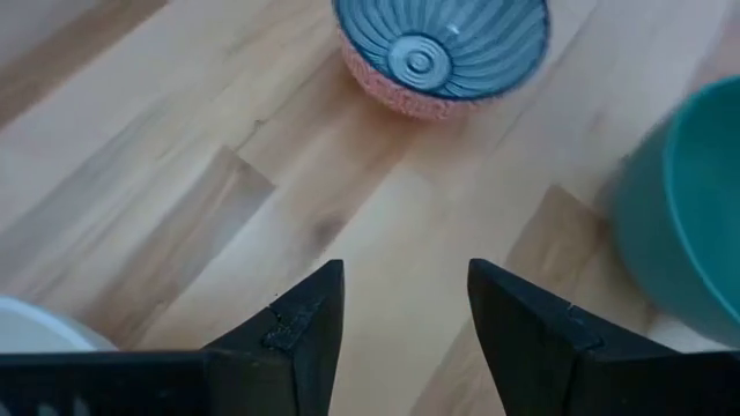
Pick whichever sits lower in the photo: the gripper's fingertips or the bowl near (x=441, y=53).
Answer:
The gripper's fingertips are lower in the photo.
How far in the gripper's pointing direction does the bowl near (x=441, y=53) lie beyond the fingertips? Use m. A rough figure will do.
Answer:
Close to 0.18 metres.
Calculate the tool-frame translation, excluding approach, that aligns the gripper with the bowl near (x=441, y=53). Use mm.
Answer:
You'd move 35 millimetres to the right and 70 millimetres up.
